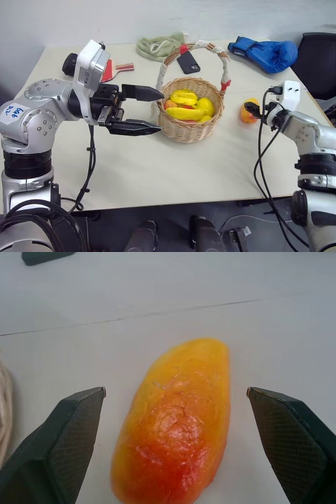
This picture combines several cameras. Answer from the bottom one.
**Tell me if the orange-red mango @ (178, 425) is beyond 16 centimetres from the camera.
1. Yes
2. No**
2.

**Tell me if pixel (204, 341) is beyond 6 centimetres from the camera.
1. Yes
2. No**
1.

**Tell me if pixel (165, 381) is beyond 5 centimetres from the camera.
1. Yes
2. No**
1.

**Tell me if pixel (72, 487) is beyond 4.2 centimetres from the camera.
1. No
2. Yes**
2.

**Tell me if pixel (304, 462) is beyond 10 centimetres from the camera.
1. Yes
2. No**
2.

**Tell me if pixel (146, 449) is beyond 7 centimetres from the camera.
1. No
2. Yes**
2.

